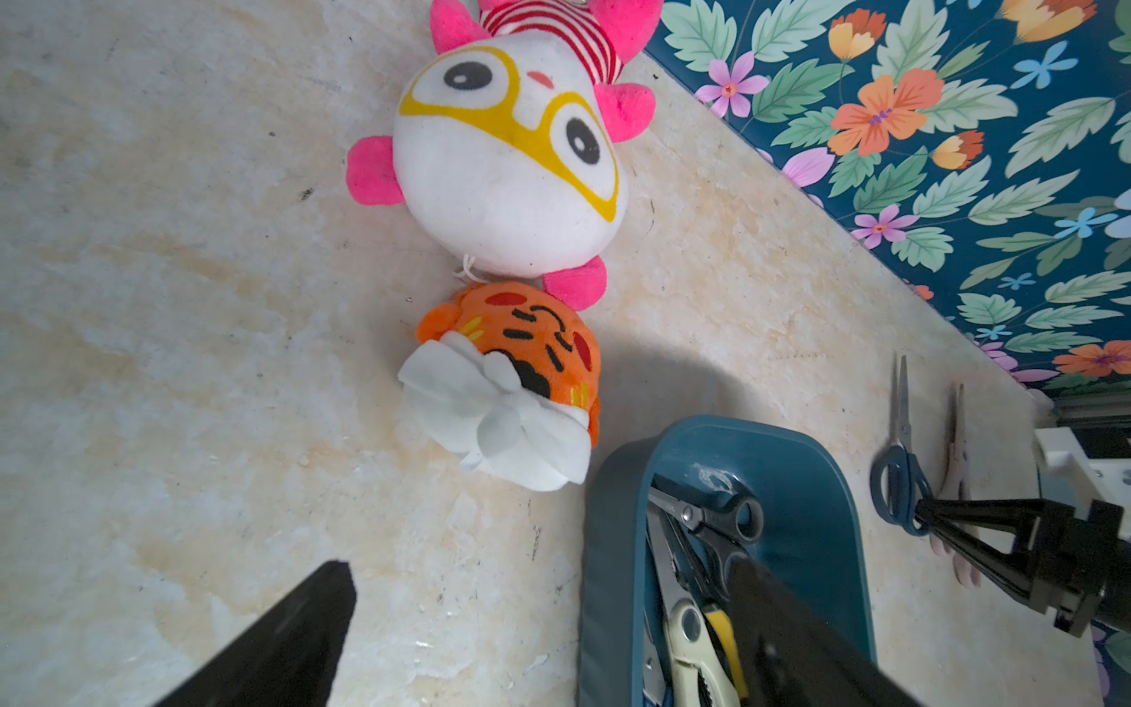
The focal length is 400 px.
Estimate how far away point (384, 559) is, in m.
0.187
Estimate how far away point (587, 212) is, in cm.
19.0
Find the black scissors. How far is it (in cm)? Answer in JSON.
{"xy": [909, 487], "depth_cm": 36.8}
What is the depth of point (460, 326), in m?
0.186
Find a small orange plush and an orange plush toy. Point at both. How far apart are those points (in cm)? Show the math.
Small orange plush: pixel (512, 320), depth ~ 18.2 cm
Orange plush toy: pixel (500, 374), depth ~ 16.1 cm
Difference in the image plane ~ 2.3 cm
Depth difference = 18.2 - 16.1 = 2.1 cm
Straight-line distance = sqrt(difference in the image plane**2 + depth difference**2) = sqrt(2.3**2 + 2.1**2) = 3.1 cm
